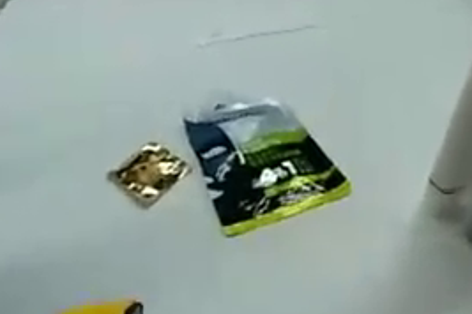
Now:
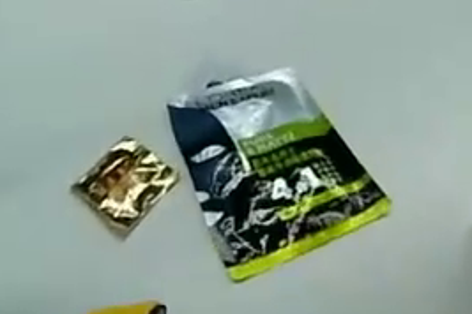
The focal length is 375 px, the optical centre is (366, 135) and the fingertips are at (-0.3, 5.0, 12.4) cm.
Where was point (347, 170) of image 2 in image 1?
[318, 163]
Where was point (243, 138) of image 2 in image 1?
[240, 142]
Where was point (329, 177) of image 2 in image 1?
[305, 168]
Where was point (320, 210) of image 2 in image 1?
[297, 190]
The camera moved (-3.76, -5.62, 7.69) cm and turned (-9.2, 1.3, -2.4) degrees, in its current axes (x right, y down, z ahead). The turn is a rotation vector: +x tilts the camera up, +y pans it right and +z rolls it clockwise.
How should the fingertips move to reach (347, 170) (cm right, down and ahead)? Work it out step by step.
Same point in image 1: (318, 163)
Lens distortion: small
Corrected for the turn = (318, 163) rotated by (9.2, -1.3, 2.4) degrees = (309, 100)
Parallax in y = 100 - 170 = -70 px
Pixels from centre = 100 - 135 = -35 px
Depth = (focal length · move down - pixels from centre · move ahead) / parallax = (375 · (-5.62) - (-35) · 7.69) / (-70) = (-2107.5 - (-269.15)) / (-70) = -1838.35 / (-70) = 26.3 cm
Right of the camera = (x - centre x) · depth / focal length = (347 - 366) · 26.3 / 375 = -1.3 cm
Down from the camera = (y - centre y) · depth / focal length = (170 - 135) · 26.3 / 375 = 2.5 cm
Offset = (right, down, depth) - fingertips = (-1.3, 2.5, 26.3) - (-0.3, 5.0, 12.4) = (-1.0, -2.5, 13.9) cm
Between the fingers? no
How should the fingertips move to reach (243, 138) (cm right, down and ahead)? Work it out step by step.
Same point in image 1: (240, 142)
Lens distortion: small
Corrected for the turn = (240, 142) rotated by (9.2, -1.3, 2.4) degrees = (230, 76)
Parallax in y = 76 - 138 = -62 px
Pixels from centre = 76 - 135 = -59 px
Depth = (focal length · move down - pixels from centre · move ahead) / parallax = (375 · (-5.62) - (-59) · 7.69) / (-62) = (-2107.5 - (-453.71)) / (-62) = -1653.79 / (-62) = 26.7 cm
Right of the camera ≈ -9.2 cm
Down from the camera ≈ 0.2 cm
Offset = (right, down, depth) - fingertips = (-9.2, 0.2, 26.7) - (-0.3, 5.0, 12.4) = (-8.9, -4.8, 14.3) cm
Between the fingers? no
